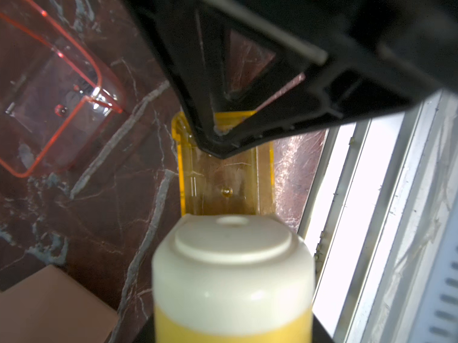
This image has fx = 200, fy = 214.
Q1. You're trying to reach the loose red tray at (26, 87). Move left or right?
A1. Left

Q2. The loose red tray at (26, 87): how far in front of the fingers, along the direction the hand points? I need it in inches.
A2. 2.5 in

